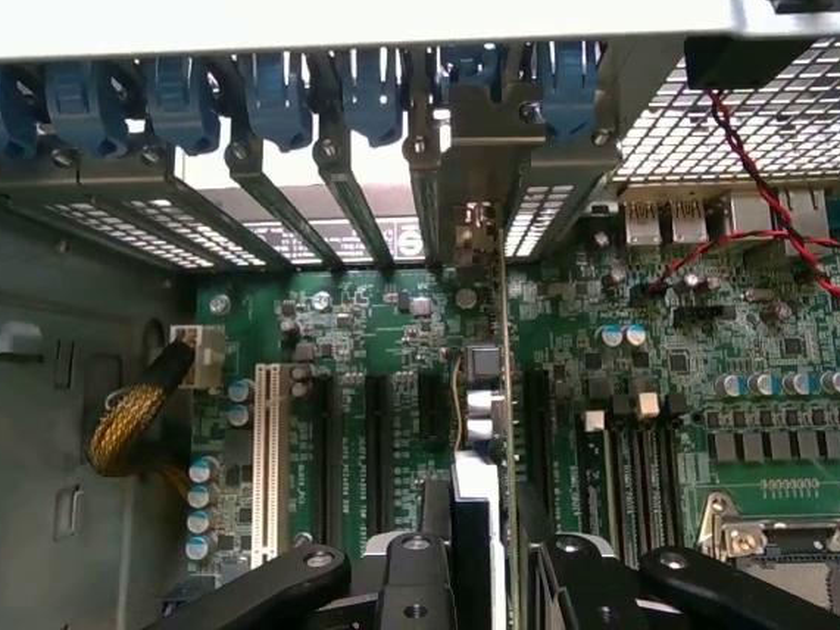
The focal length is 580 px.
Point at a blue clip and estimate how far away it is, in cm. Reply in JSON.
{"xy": [180, 96], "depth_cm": 11.7}
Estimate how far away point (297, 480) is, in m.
0.22
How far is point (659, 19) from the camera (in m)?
0.09
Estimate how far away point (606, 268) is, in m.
0.23
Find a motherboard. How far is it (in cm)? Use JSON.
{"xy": [717, 415], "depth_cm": 22.3}
